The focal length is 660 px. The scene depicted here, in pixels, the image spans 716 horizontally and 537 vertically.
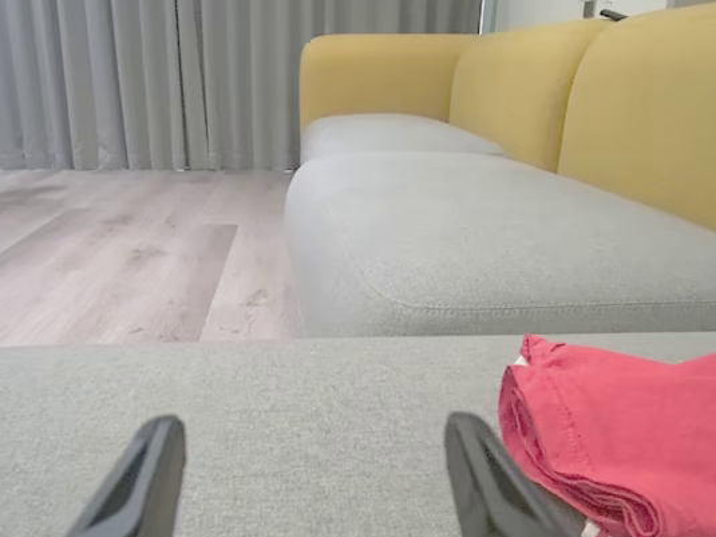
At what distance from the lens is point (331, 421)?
32.9 centimetres

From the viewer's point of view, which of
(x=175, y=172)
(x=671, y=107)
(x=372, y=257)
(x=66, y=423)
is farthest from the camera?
(x=175, y=172)

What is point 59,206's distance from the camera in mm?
2663

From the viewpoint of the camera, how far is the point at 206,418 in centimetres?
32.9

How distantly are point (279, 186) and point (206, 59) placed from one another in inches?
36.25

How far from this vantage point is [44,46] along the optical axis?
138.26 inches

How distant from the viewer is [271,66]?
3.659 metres

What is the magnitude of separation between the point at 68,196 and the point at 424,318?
2.634m

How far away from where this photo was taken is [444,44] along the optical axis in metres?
2.832

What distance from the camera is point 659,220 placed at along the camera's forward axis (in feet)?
3.091

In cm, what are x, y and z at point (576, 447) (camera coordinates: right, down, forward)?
(8.9, 7.3, 26.4)

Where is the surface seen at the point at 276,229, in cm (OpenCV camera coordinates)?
(-29.6, -13.6, 239.7)

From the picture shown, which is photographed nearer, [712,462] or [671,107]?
[712,462]

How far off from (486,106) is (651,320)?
1756 mm

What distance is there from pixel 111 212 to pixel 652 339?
242.5cm

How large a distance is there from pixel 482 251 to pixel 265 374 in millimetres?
420

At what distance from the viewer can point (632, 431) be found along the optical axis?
0.268 metres

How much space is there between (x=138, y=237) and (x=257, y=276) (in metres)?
0.614

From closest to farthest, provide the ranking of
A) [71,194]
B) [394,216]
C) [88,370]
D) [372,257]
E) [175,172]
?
[88,370] → [372,257] → [394,216] → [71,194] → [175,172]

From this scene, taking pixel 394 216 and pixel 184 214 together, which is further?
pixel 184 214

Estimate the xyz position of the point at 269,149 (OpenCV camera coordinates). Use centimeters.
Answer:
(-49.6, -65.1, 376.2)

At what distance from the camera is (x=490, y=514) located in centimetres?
7.9

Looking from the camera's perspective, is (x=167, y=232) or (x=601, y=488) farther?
(x=167, y=232)
